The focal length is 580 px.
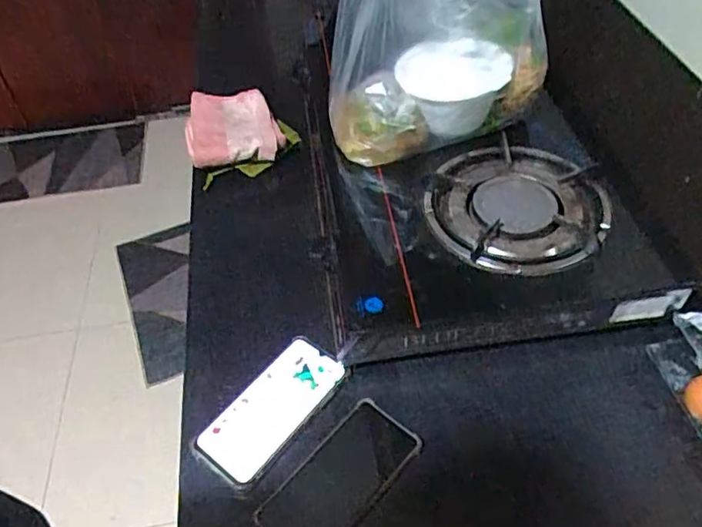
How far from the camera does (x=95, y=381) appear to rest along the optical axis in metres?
1.64

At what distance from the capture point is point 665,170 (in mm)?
671

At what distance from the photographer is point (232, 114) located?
3.036 ft

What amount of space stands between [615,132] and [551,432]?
1.264 feet

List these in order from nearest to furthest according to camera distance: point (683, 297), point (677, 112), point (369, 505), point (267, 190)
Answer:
1. point (369, 505)
2. point (683, 297)
3. point (677, 112)
4. point (267, 190)

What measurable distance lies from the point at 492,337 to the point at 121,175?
6.448 feet

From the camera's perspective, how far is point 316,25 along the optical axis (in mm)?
1849

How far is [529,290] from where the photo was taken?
0.58m

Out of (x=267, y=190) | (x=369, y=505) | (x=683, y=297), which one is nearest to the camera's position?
(x=369, y=505)

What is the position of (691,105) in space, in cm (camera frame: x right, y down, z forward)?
(38.4, -17.8, 65.6)

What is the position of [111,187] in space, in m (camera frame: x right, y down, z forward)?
(-0.909, -0.288, 2.217)

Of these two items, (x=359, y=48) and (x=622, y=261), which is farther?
(x=359, y=48)

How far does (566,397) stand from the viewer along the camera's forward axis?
0.62 m

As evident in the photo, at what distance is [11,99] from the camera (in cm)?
243.2

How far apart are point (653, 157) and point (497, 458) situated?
1.290 ft

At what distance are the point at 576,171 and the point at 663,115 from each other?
4.96 inches

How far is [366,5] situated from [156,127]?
178.3cm

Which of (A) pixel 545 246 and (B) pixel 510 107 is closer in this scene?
(A) pixel 545 246

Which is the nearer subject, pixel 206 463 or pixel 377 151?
pixel 206 463

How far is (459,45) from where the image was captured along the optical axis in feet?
2.35

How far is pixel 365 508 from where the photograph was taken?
1.776 ft

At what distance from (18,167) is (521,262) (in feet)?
7.86

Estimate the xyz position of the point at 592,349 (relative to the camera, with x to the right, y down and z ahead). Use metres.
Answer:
(0.263, 0.093, 0.634)
